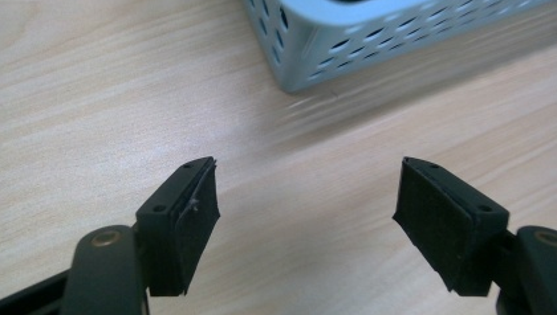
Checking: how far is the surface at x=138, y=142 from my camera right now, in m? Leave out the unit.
0.139
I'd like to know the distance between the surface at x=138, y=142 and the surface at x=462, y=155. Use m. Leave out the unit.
0.176
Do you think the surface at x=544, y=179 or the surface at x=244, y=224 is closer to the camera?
surface at x=244, y=224
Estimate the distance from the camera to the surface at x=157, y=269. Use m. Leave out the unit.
0.068
